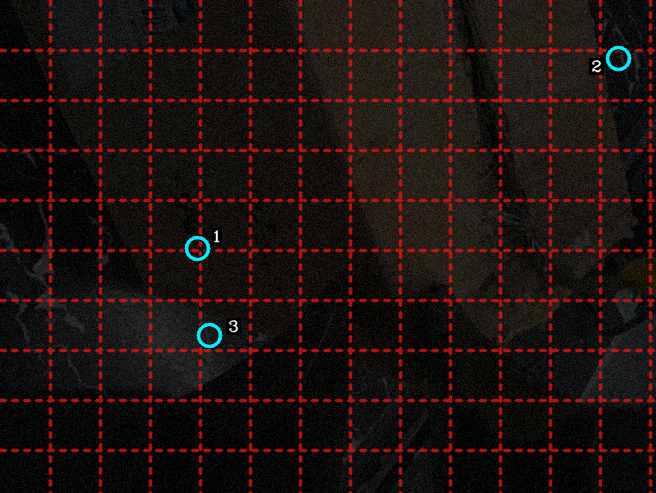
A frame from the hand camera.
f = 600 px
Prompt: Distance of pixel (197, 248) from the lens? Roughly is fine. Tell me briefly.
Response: Somewhere near 219 mm.

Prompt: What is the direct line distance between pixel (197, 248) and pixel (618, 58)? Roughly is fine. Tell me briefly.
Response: Around 530 mm, point to point.

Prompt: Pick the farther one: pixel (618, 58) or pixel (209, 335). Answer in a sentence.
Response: It's pixel (618, 58).

